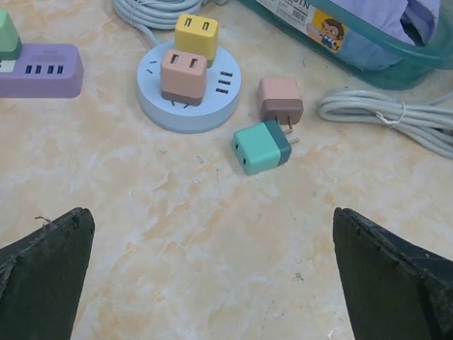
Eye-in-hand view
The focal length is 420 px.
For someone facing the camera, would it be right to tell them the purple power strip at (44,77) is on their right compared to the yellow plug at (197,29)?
Yes.
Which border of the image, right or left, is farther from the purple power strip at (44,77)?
Right.
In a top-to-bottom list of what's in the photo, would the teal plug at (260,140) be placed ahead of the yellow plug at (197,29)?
No.
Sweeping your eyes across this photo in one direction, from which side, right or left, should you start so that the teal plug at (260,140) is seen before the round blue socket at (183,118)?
Right.
